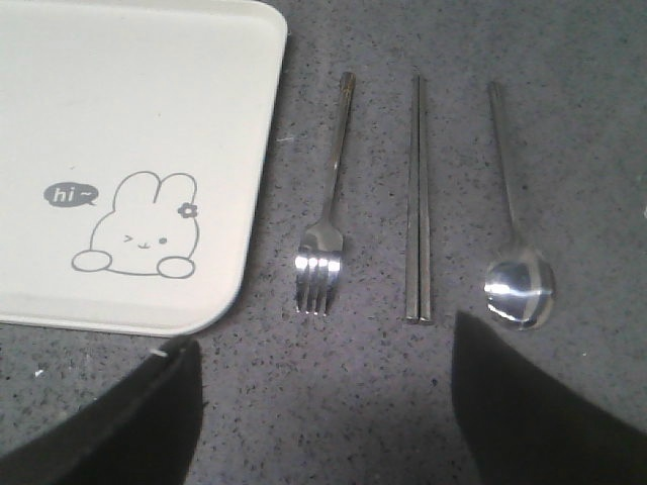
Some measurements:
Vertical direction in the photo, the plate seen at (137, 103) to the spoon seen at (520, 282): down.
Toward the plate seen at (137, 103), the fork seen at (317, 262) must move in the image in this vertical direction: up.
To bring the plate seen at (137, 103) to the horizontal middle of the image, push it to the right.
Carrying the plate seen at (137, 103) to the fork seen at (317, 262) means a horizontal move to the right in the frame.
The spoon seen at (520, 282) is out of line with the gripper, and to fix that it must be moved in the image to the left.
